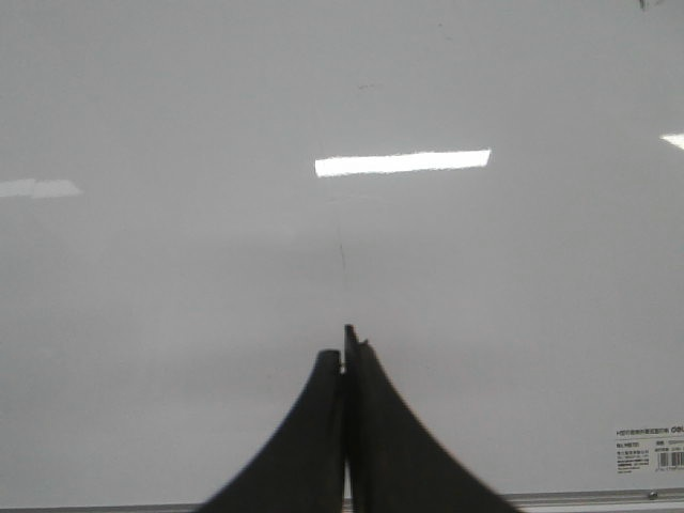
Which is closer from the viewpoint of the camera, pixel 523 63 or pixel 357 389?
pixel 357 389

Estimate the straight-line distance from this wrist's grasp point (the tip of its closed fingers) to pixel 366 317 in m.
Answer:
0.201

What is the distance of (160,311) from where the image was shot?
1.067 ft

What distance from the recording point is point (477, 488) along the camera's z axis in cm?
6.5

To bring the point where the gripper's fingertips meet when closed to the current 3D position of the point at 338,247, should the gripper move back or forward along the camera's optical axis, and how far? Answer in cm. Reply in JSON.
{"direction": "forward", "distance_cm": 19.8}

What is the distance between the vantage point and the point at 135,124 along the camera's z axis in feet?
1.049

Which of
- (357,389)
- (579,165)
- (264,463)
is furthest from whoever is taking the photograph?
(579,165)

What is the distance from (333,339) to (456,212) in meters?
0.106

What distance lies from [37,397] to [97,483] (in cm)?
6.7

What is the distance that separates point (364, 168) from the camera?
1.022 feet

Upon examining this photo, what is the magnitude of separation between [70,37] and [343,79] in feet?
0.550

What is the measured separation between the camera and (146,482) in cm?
33.9

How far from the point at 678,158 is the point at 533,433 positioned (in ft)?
0.599

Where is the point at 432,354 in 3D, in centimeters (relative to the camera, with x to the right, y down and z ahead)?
(5.6, 6.6, 31.8)

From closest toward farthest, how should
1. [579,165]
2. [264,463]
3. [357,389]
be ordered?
[264,463] < [357,389] < [579,165]

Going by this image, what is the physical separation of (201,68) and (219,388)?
0.195 meters

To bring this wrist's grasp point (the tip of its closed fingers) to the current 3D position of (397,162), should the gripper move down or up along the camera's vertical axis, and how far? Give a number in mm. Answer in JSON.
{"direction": "up", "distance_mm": 80}

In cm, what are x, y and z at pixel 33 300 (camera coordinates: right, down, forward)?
(-19.0, 3.5, 33.1)

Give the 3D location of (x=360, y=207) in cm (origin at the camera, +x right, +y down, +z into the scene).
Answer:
(1.3, -2.2, 31.2)

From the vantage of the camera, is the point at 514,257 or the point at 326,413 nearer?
the point at 326,413

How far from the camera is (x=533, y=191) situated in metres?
0.307

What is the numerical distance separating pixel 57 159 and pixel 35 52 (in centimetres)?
6.6

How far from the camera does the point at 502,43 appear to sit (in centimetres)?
30.6

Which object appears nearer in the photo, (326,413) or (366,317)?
(326,413)

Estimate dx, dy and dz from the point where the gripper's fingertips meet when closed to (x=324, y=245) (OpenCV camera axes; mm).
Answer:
(-12, -31, 198)

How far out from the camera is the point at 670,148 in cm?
30.4

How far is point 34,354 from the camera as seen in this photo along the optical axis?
33.4cm
